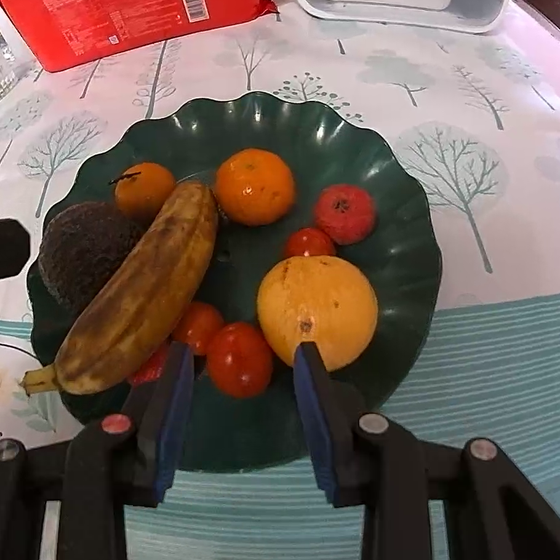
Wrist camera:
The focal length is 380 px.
I need the image direction: is the banana up or down from the dark green wavy plate located at (232,434) in this shot?
up
Given that the dark green wavy plate located at (232,434) won't move, must the banana go left or right to reach it?
right
if the fingers only open to 70 mm, is the banana too wide for them? True or false?
false
